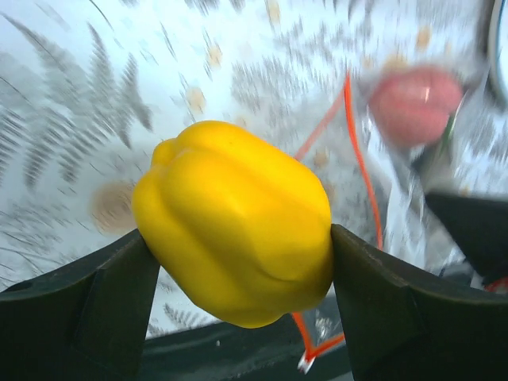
> With the gripper opened to 20 cm, will the yellow pepper fit between the fingers?
yes
